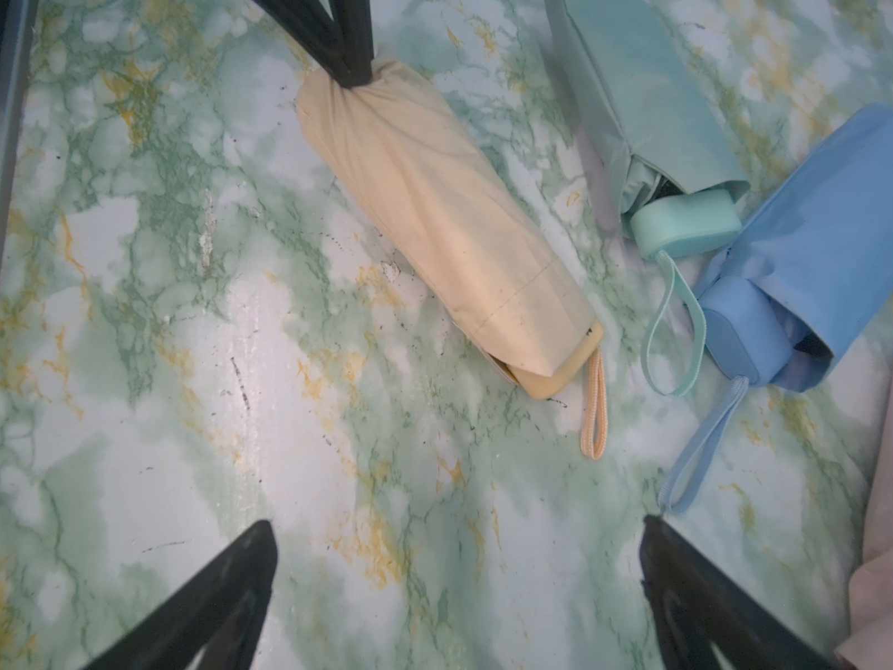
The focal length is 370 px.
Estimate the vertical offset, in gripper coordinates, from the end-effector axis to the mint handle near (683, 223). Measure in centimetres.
Up 4.6 centimeters.
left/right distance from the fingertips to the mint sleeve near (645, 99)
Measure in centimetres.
Right 10.0 centimeters.
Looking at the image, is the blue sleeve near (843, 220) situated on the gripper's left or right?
Right.
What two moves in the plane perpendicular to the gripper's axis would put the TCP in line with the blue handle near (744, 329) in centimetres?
Right 14.5 centimeters; up 0.4 centimeters.
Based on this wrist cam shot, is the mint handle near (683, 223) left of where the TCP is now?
No.
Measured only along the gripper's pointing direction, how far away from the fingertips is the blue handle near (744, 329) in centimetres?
~10.5 centimeters.
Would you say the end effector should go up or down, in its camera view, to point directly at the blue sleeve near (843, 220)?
Up.
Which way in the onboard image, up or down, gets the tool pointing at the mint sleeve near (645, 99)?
Up.
